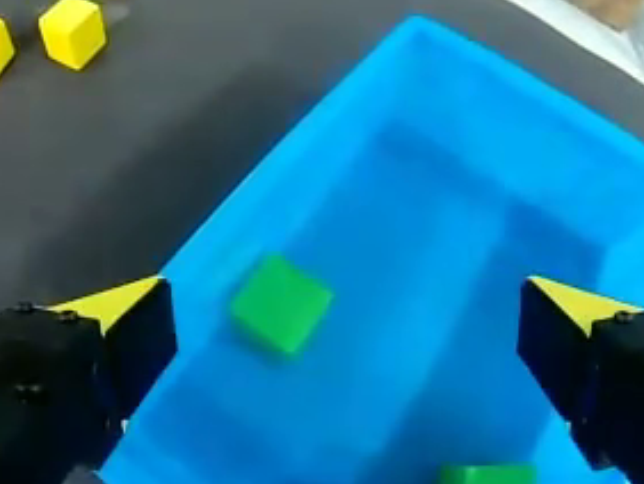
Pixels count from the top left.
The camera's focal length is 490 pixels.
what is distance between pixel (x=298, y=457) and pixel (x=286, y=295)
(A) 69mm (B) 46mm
A
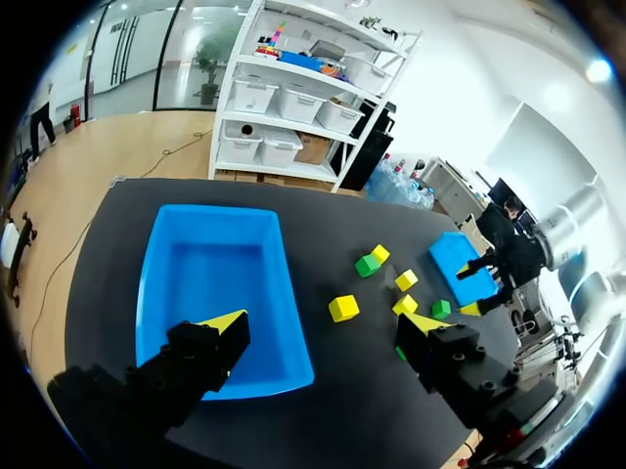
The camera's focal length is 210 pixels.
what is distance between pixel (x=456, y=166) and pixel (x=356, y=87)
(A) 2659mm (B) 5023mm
A
